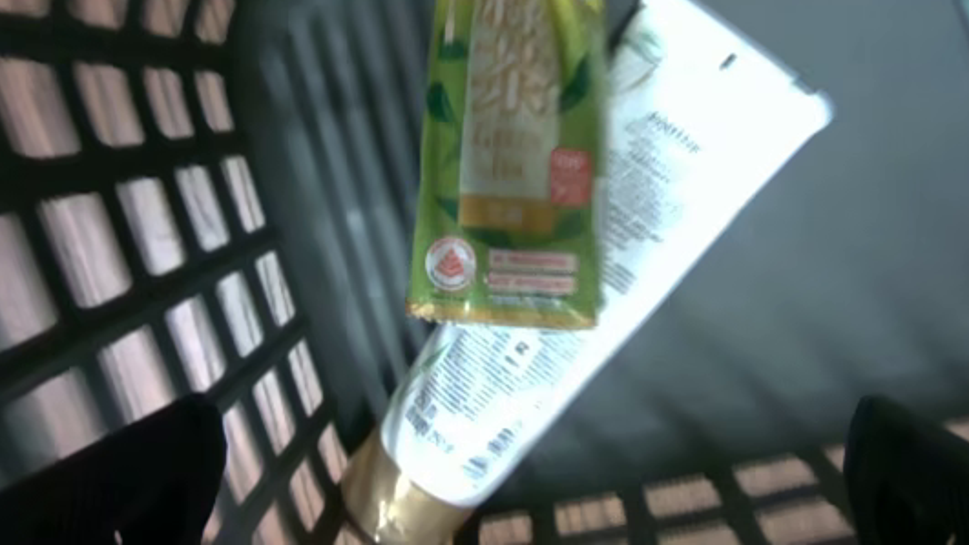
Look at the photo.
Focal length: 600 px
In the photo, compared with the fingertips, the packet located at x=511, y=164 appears higher.
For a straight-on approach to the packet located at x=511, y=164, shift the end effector 0.3 centimetres left and 1.4 centimetres up.
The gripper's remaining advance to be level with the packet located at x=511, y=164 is 8.3 centimetres.
